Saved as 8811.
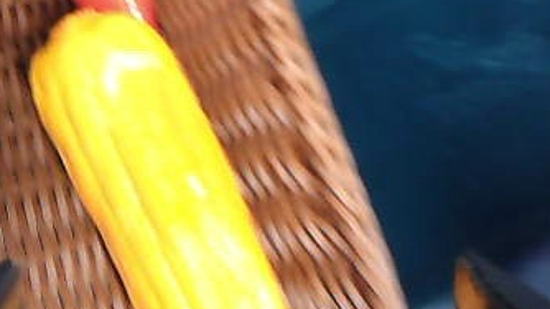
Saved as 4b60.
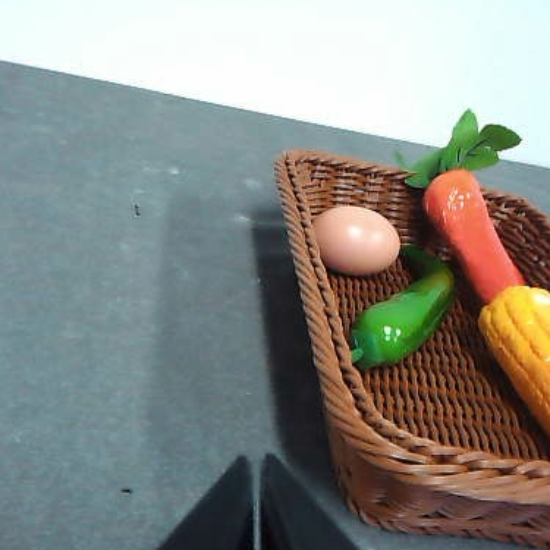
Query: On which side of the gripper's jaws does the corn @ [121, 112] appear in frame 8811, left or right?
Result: left
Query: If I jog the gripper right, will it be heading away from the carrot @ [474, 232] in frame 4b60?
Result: nope
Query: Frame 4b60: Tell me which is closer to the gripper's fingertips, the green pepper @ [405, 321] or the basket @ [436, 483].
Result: basket
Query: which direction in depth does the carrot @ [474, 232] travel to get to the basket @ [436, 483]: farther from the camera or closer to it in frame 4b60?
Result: closer
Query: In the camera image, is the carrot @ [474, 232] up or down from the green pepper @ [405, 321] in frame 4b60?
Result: up
